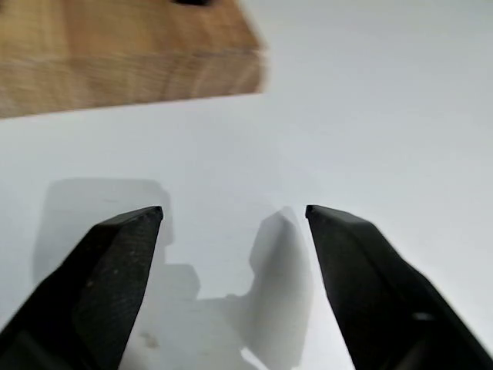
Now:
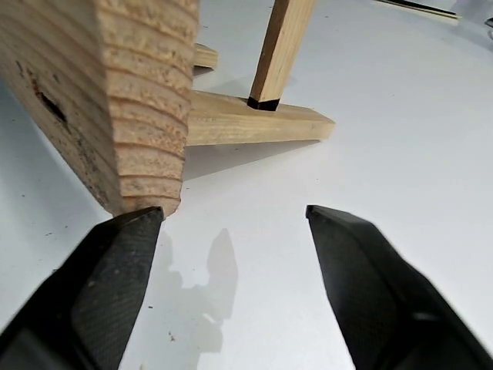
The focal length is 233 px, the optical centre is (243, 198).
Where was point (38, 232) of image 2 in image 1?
out of view
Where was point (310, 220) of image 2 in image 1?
on the gripper
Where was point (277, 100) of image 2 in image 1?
out of view
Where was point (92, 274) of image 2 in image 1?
on the gripper
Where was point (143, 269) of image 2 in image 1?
on the gripper
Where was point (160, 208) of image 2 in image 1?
on the gripper
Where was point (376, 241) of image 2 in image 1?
on the gripper
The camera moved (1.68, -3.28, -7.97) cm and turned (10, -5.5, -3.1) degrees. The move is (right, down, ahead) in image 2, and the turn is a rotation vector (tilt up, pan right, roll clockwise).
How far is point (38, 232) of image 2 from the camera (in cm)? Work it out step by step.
In image 1: out of view, so can't triangulate
Estimated depth ≈ 17.8 cm
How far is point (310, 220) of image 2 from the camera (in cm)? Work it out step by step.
In image 1: it moves with the camera, so can't triangulate
Estimated depth ≈ 10.1 cm
